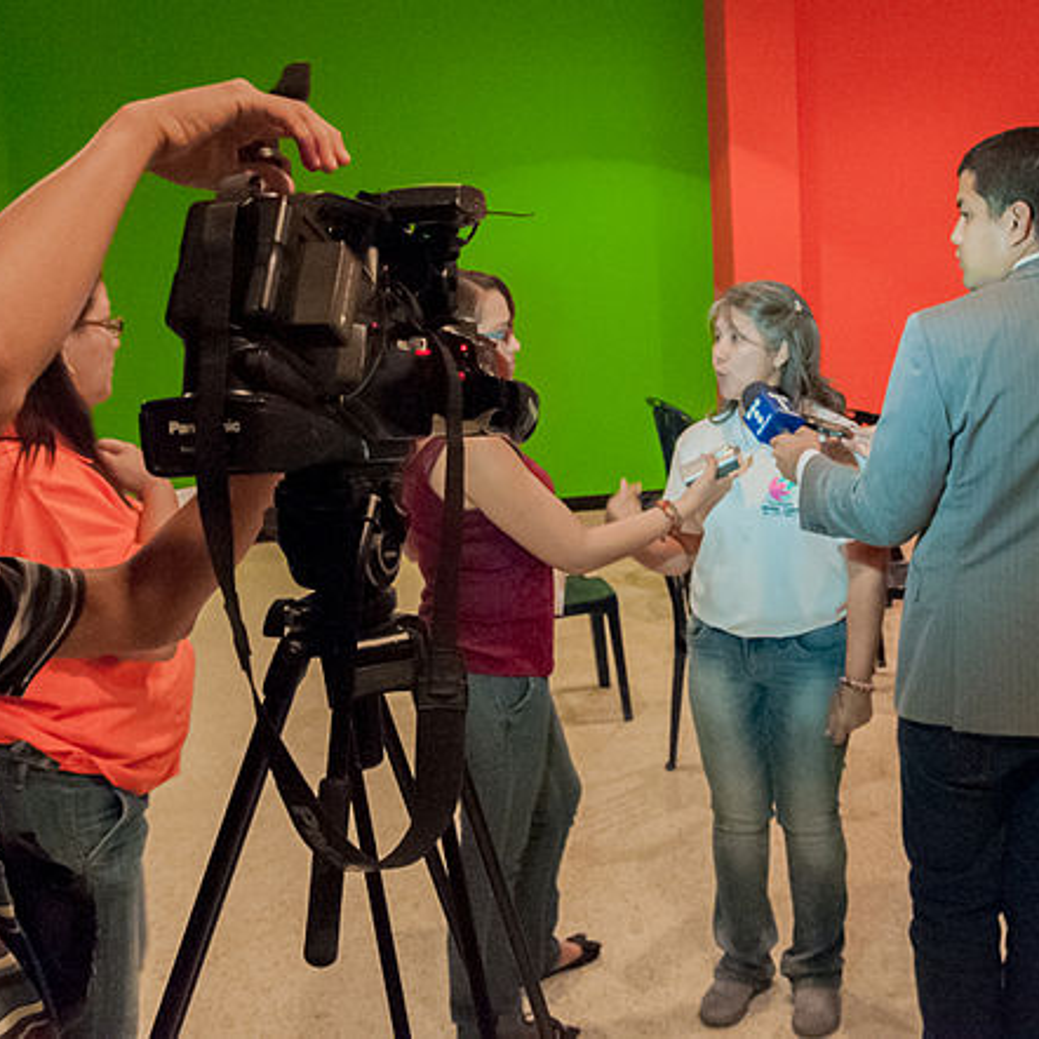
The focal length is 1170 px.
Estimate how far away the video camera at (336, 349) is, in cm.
84.2
